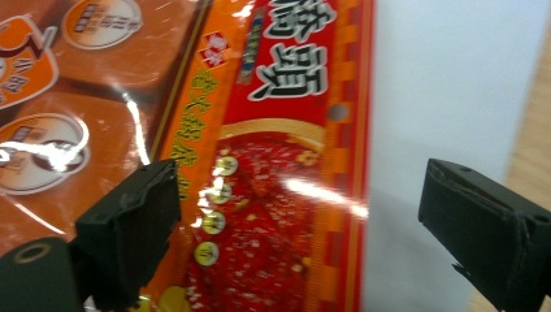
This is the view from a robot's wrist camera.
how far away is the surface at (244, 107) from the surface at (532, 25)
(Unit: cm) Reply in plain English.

A straight line from the surface at (532, 25) to the surface at (244, 107) would be 14.9 centimetres long.

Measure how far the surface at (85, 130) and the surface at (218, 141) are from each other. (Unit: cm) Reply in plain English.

Measured in 3D, the distance from the surface at (85, 130) to the surface at (218, 141) is 5.5 centimetres.

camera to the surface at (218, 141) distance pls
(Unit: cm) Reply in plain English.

The surface at (218, 141) is at a depth of 11.7 centimetres.

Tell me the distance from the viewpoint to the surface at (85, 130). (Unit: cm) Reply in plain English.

The scene depth at the surface at (85, 130) is 11.5 centimetres.

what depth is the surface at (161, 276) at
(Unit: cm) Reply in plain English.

Relative to the camera, the surface at (161, 276) sits at a depth of 9.8 centimetres.

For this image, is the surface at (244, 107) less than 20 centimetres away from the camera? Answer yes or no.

Yes

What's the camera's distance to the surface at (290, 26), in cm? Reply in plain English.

From the lens, the surface at (290, 26) is about 13.5 centimetres away.

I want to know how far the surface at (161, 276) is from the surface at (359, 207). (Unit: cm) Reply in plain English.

The surface at (161, 276) and the surface at (359, 207) sit about 7.4 centimetres from each other.

